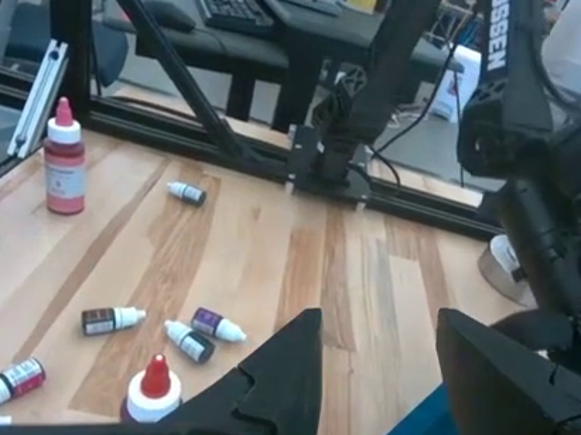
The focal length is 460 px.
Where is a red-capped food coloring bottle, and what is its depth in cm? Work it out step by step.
Pixel: (62, 146)
Edges: (61, 98), (68, 213)
Size in pixels = √((68 - 61)² + (213 - 98)²) = 115 px
Actual size ≈ 11.7 cm
Depth = focal length × actual size / size in pixels = 460 × 11.7 / 115 = 46.8 cm
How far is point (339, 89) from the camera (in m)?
0.594
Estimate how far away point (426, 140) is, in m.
3.621
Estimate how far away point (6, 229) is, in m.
0.434
